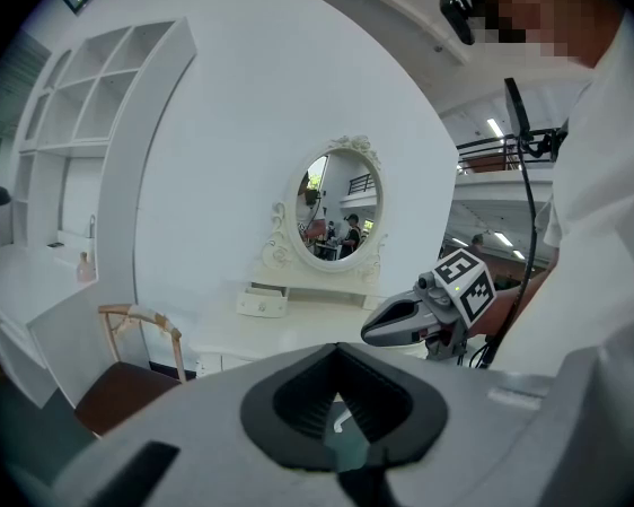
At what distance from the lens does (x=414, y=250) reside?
1.08 meters

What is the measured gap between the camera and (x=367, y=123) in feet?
2.68

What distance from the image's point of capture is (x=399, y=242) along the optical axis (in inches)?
40.55

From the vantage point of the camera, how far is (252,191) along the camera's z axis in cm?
74.2

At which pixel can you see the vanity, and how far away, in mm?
(302, 329), 568 mm

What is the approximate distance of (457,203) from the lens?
9.338 feet

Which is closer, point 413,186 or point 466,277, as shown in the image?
point 466,277

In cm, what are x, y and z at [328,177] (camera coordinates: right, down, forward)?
(5.6, -38.0, 81.8)

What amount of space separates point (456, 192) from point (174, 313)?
440.0 centimetres

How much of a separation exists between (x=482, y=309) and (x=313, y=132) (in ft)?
3.04

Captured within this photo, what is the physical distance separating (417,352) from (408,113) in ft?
4.76

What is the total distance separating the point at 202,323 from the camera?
0.44 metres

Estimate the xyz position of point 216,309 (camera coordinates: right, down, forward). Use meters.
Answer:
(-0.355, 0.191, 0.533)

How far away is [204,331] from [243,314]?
152 millimetres

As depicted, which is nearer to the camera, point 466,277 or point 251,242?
point 466,277

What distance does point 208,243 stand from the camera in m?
0.73

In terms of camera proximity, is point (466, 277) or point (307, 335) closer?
point (466, 277)

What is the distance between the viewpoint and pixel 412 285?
1.14 meters
